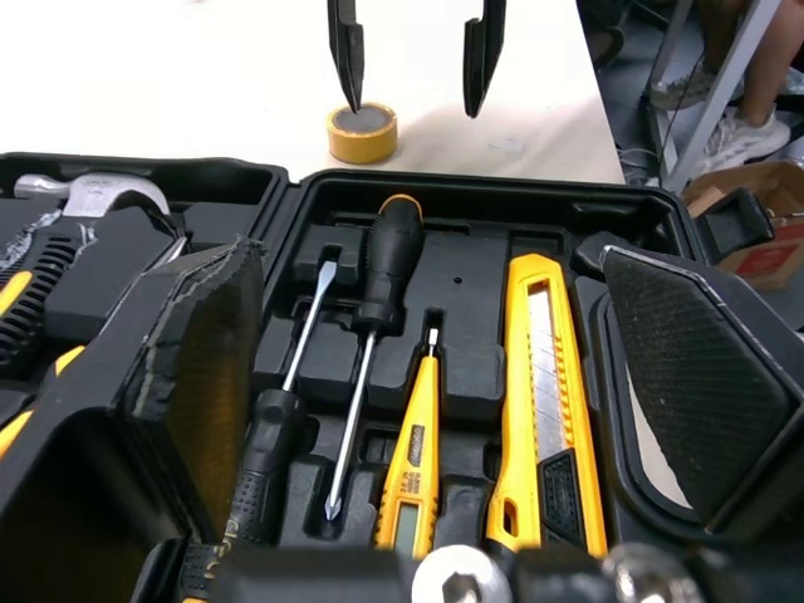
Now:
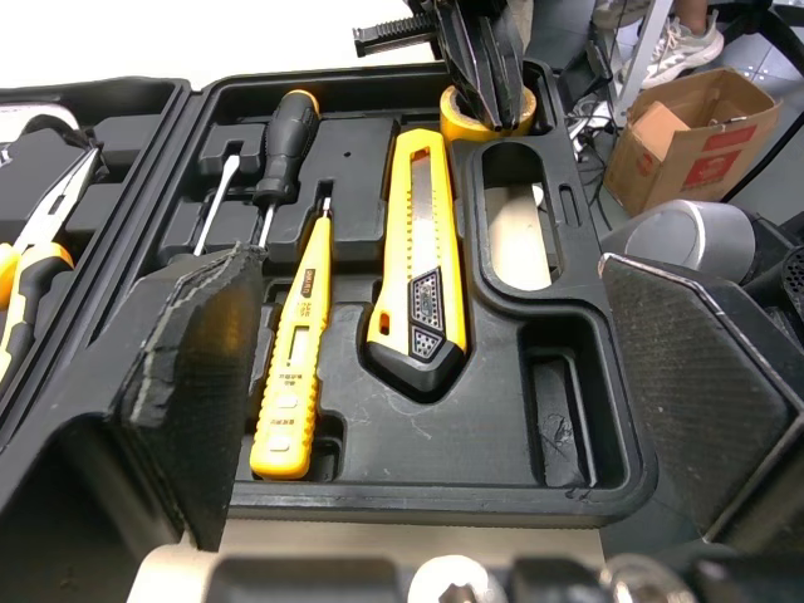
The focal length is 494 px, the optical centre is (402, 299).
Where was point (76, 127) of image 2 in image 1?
[166, 210]
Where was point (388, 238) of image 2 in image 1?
[509, 397]
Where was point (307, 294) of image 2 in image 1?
[415, 461]
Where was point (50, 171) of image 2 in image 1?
[135, 260]
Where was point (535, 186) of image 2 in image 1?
hidden
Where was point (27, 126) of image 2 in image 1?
[115, 201]
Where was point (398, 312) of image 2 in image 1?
[526, 505]
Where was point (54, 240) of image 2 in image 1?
hidden
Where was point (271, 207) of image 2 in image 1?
[372, 335]
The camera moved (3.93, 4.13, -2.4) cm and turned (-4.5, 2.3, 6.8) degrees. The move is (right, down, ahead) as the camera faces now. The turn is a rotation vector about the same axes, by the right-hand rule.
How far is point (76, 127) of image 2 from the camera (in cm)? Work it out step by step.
In image 1: (166, 210)
Lens distortion: small
Without the rotation = (166, 210) rotated by (4.5, -2.3, -6.8) degrees = (126, 198)
Parallax in y = 198 − 127 = 71 px
Pixels from centre = 198 − 299 = -101 px
Depth = (focal length × move down − pixels from centre × move ahead) ÷ parallax = (494 × 4.13 − (-101) × (-2.4)) ÷ 71 = (2040.22 − 242.4) ÷ 71 = 1797.82 ÷ 71 = 25.3 cm
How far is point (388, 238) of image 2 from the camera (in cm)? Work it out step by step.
In image 1: (509, 397)
Lens distortion: small
Without the rotation = (509, 397) rotated by (4.5, -2.3, -6.8) degrees = (496, 345)
Parallax in x = 496 − 388 = 108 px
Pixels from centre = 496 − 402 = 94 px
Depth = (focal length × move right − pixels from centre × move ahead) ÷ parallax = (494 × 3.93 − 94 × (-2.4)) ÷ 108 = (1941.42 − (-225.6)) ÷ 108 = 2167.02 ÷ 108 = 20.1 cm
